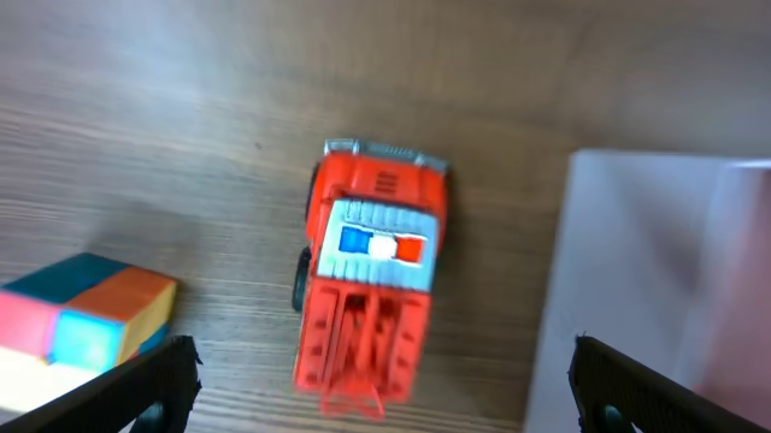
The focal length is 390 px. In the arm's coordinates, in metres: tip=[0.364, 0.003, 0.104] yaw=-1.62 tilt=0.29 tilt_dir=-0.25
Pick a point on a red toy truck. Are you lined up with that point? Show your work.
Red toy truck: pixel (376, 211)
Spot straight below the gripper: (375, 288)
Gap right in the image ≈ 0.001 m
Gap up in the image ≈ 0.028 m
Image right, in the arm's axes = (cos(yaw), sin(yaw)) = (cos(-1.62), sin(-1.62)) = (-0.049, -0.999)
Image up, in the arm's axes = (-sin(yaw), cos(yaw)) = (0.999, -0.049)
Move = gap right × image right + gap up × image up = 0.001 × (-0.049, -0.999) + 0.028 × (0.999, -0.049) = (0.028, -0.002) m
Goal = tip + move = (0.364, 0.003) + (0.028, -0.002) = (0.392, 0.001) m
Distance to move = √(0.028² + (-0.002)²) = 0.028 m
Lined up (within 0.02 m)? 0.028 ≥ 0.02, so no
